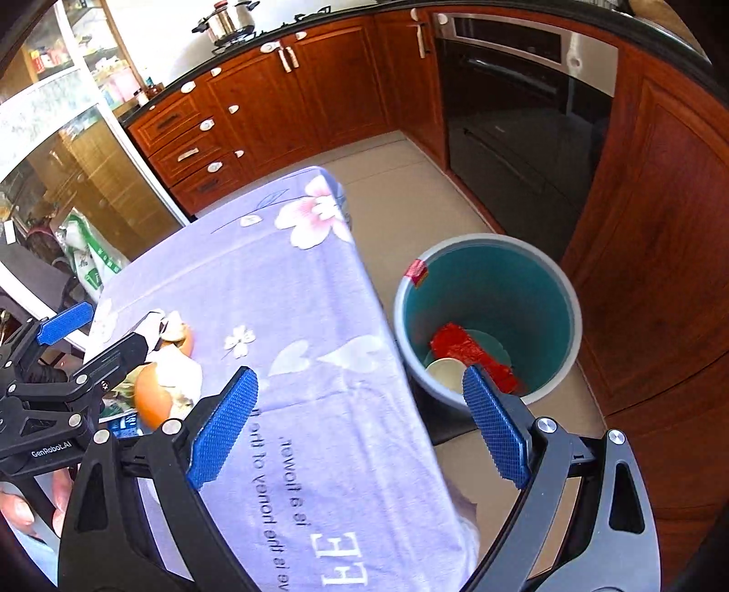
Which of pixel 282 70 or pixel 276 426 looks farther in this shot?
pixel 282 70

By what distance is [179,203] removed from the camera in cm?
125.7

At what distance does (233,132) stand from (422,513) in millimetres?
1451

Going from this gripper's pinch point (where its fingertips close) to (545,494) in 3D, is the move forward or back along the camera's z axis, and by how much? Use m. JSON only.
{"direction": "back", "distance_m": 0.088}

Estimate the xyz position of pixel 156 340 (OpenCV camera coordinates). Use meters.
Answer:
(-0.256, 0.059, 0.280)

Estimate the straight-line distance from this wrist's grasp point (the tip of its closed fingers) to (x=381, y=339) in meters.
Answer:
0.128

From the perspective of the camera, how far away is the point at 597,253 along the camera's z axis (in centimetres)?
38.6

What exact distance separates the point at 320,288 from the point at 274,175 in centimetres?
126.7

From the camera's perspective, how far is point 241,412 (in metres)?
0.094

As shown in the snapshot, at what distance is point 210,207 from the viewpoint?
1345 mm

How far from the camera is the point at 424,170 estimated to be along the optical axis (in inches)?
45.45

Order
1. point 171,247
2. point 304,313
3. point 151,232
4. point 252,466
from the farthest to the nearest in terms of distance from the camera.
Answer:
point 151,232 → point 171,247 → point 304,313 → point 252,466

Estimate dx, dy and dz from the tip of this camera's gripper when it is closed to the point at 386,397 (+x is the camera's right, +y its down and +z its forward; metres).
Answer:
(0.020, 0.051, 0.095)

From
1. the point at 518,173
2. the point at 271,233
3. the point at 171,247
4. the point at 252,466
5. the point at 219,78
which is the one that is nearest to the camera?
the point at 252,466

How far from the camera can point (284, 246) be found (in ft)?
1.171

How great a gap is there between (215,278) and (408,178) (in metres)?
1.011

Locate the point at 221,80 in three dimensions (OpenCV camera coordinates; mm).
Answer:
(-606, -929, 841)

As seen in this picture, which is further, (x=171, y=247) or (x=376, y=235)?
(x=376, y=235)

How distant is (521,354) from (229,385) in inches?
18.72

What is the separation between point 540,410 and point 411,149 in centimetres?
126.4

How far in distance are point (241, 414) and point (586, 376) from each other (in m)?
0.733

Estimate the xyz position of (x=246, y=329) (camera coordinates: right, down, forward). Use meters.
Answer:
(-0.129, 0.040, 0.298)

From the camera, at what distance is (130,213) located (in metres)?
0.890

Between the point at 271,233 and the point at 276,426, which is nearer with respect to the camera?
the point at 276,426

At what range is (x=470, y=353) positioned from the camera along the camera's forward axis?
19.66 inches

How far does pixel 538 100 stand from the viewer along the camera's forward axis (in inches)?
14.13

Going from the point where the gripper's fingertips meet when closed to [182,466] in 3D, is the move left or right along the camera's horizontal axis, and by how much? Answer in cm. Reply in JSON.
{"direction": "left", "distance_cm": 4.8}
